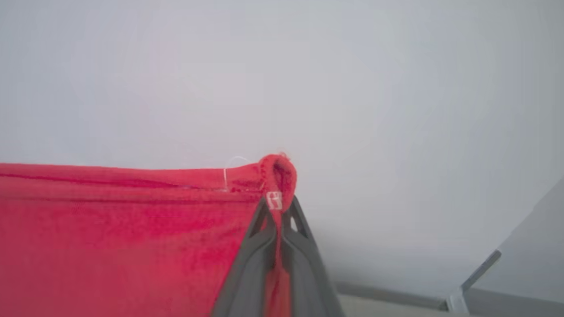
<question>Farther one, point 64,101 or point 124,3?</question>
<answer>point 64,101</answer>
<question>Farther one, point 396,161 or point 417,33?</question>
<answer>point 396,161</answer>
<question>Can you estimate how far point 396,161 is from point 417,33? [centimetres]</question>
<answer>15.4</answer>
